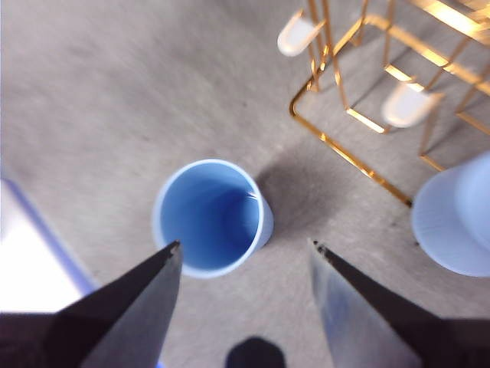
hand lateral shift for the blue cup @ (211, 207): Left: 36 millimetres.
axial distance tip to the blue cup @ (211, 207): 178 millimetres.
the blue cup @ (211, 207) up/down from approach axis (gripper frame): Down: 66 millimetres.
